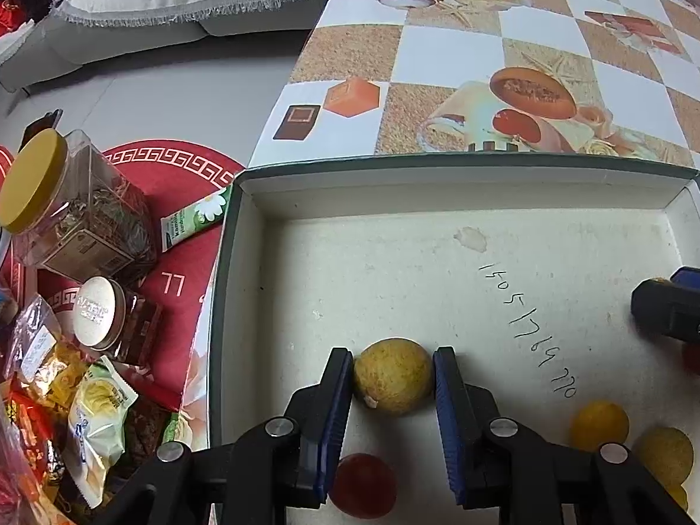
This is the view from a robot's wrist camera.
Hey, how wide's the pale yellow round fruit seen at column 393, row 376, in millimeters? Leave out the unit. 24
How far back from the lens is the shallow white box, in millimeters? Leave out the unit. 130
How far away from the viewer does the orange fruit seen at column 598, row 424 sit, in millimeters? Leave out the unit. 105
